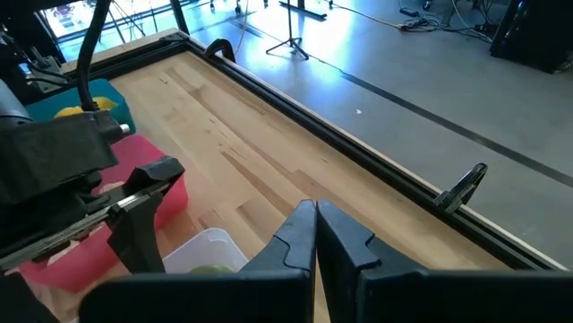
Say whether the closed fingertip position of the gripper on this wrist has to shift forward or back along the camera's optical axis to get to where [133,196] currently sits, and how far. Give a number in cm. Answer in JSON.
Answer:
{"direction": "forward", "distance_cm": 10.0}

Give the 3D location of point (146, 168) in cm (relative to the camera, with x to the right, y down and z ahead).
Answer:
(-11.0, 0.5, 21.7)

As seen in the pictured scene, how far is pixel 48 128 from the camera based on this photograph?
141 millimetres

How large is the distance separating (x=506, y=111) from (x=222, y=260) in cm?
215.7

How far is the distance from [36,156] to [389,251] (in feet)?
0.525

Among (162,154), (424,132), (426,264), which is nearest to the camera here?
(426,264)

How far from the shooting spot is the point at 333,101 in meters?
2.036

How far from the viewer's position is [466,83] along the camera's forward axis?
2082mm

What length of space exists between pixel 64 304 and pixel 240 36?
2.935 m

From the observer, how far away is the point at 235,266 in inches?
11.43

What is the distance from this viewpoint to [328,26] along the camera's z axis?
292.6cm

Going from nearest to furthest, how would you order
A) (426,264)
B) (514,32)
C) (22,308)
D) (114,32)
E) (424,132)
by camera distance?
1. (22,308)
2. (426,264)
3. (424,132)
4. (514,32)
5. (114,32)

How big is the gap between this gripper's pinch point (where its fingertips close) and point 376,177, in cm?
33.1

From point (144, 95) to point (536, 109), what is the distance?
2.244 metres

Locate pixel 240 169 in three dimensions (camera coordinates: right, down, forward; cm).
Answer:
(-8.1, 1.1, 45.0)

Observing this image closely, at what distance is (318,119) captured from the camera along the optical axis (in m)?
0.502

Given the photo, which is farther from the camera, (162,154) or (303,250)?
(162,154)

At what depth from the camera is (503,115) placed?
1.821 meters

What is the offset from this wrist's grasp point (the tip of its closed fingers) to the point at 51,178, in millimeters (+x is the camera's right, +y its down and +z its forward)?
(-126, -10, 29)

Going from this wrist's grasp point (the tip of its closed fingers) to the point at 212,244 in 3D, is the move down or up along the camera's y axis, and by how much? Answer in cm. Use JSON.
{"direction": "down", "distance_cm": 6.7}

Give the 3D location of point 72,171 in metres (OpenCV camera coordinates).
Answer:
(-0.111, 0.005, 0.145)

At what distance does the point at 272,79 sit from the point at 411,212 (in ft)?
6.787

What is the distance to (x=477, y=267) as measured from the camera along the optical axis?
32.1 cm

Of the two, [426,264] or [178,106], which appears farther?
[178,106]

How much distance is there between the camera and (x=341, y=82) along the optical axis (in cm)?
220.3

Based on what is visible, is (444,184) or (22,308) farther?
(444,184)

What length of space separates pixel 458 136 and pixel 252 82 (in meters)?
1.536
